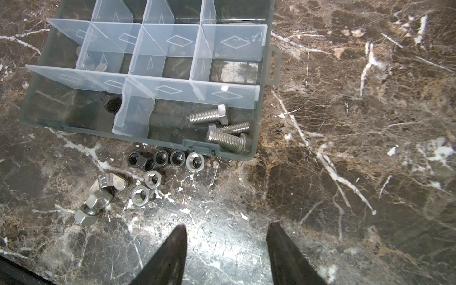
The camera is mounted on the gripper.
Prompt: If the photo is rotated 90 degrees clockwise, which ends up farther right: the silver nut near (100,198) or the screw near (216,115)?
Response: the screw

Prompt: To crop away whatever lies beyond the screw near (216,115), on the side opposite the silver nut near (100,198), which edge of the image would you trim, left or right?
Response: right

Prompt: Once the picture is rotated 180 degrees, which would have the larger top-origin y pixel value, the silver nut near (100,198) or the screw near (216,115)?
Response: the screw

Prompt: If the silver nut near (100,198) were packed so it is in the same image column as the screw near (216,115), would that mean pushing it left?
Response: no

